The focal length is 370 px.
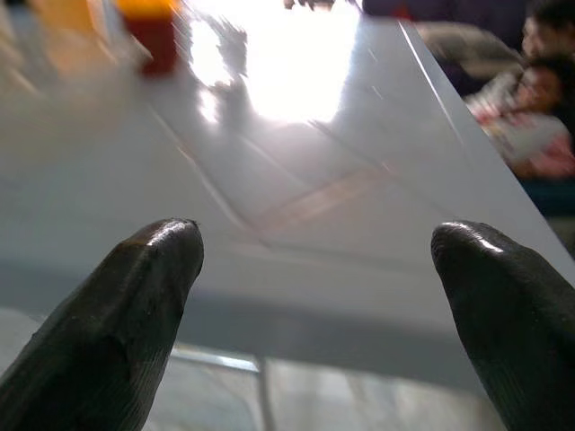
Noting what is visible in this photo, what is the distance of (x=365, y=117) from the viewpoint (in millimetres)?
326

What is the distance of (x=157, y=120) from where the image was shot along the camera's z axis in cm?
29.6

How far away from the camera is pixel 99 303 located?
0.202 ft

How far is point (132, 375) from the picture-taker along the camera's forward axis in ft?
0.214

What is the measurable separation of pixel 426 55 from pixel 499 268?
1.708 feet

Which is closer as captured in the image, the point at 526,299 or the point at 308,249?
the point at 526,299

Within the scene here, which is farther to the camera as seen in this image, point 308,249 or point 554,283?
point 308,249

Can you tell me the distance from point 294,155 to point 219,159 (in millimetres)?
53

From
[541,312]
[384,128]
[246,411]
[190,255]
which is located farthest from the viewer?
[246,411]

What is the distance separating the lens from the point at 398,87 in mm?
400

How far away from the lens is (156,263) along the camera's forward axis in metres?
0.074

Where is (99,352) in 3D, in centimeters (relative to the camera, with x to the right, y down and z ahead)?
(-3.0, 2.2, 5.8)

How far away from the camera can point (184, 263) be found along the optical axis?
0.296ft

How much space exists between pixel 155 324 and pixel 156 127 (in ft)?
0.798

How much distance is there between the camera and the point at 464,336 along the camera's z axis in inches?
3.45

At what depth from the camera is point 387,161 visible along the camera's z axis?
0.871 ft

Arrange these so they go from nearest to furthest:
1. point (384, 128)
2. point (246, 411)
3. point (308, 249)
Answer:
point (308, 249) < point (384, 128) < point (246, 411)

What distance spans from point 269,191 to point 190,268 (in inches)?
5.36

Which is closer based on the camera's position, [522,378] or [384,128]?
[522,378]

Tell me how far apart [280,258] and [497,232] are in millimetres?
109

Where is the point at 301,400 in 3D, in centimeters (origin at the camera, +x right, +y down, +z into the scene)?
(3.2, 42.9, 83.0)

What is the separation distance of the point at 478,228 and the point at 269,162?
0.176 meters

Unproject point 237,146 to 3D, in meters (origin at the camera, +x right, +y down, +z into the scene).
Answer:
(-0.036, -0.048, 0.266)
